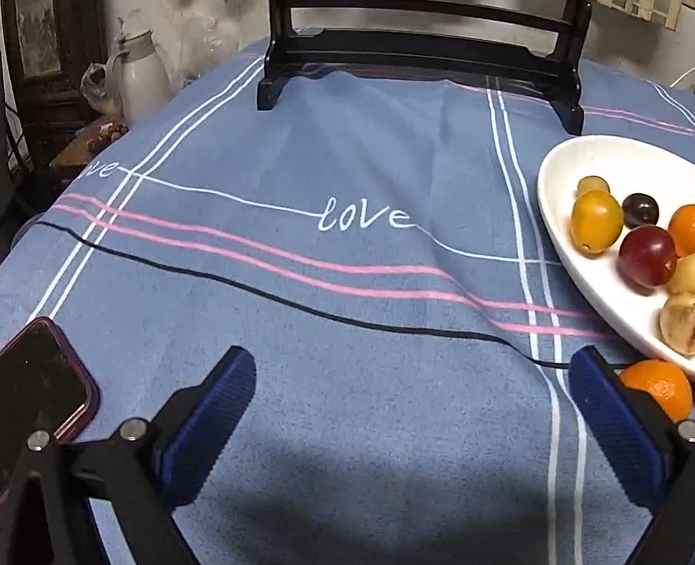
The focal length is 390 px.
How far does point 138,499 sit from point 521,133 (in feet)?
1.272

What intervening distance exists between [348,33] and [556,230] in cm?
33.4

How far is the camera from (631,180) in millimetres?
259

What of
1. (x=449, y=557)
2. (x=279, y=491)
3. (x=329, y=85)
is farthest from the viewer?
(x=329, y=85)

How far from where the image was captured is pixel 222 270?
0.728ft

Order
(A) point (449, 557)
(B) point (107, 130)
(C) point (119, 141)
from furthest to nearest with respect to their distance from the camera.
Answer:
(B) point (107, 130), (C) point (119, 141), (A) point (449, 557)

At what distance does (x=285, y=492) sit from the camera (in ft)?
0.478

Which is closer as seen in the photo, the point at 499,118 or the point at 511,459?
the point at 511,459

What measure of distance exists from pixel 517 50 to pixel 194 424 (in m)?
0.455

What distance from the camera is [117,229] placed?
243mm

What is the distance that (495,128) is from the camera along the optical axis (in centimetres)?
33.0

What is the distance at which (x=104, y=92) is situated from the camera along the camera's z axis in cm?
89.4

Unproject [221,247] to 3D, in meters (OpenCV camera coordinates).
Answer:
(-0.079, -0.020, 0.233)

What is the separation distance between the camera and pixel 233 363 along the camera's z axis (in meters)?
0.103

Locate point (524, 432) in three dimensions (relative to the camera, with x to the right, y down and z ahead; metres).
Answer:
(0.076, 0.070, 0.154)

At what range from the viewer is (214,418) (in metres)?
0.090

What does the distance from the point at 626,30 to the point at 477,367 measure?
1.125 m

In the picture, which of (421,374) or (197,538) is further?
(421,374)

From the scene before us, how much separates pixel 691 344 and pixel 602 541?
11.1cm

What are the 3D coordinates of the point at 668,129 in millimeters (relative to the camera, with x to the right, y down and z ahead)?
(391, -181, 329)

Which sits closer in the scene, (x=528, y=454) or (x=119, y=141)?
(x=528, y=454)

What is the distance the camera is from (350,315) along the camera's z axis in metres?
0.203

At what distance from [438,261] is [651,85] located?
1.853ft
